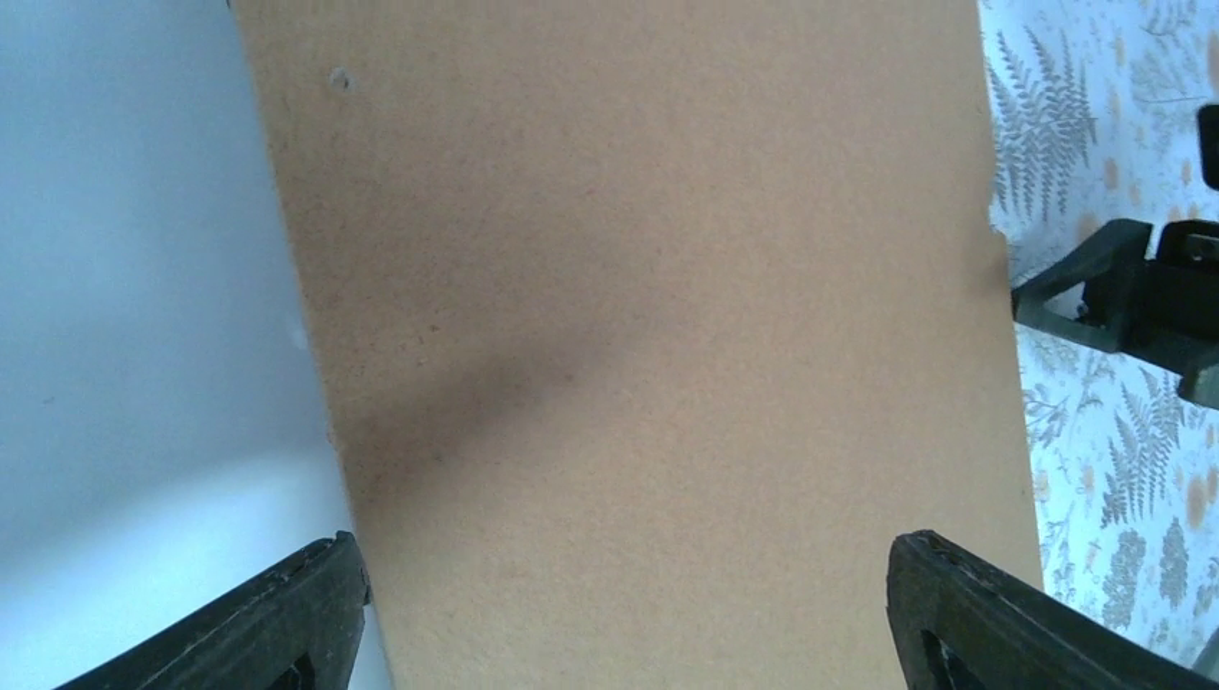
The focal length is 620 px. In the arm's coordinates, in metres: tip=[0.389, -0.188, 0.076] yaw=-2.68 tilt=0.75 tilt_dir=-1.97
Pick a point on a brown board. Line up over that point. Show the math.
Brown board: pixel (653, 266)
Going straight down, the gripper lands at: (473, 496)
Offset right in the image ~ 0.054 m
Offset up in the image ~ 0.058 m
Image right, in the arm's axes = (cos(yaw), sin(yaw)) = (cos(-2.68), sin(-2.68)) = (-0.895, -0.445)
Image up, in the arm's axes = (-sin(yaw), cos(yaw)) = (0.445, -0.895)
Move = offset right * image right + offset up * image up = 0.054 * (-0.895, -0.445) + 0.058 * (0.445, -0.895) = (-0.023, -0.076) m
New position = tip + move = (0.389, -0.188) + (-0.023, -0.076) = (0.366, -0.264) m
Distance to move = sqrt((-0.023)**2 + (-0.076)**2) = 0.079 m
Lined up to begin with (within 0.02 m)? 0.079 >= 0.02, so no
